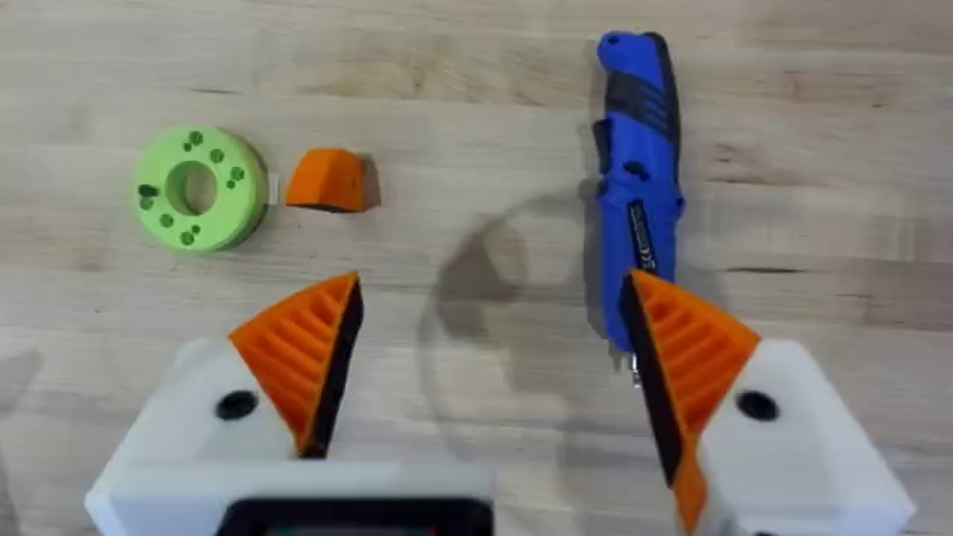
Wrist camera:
I need the width of the lime-green disc. Report lengths in cm.
about 8.6 centimetres
For this image, determine the depth of the lime-green disc. Report lengths in cm.
about 37.9 centimetres
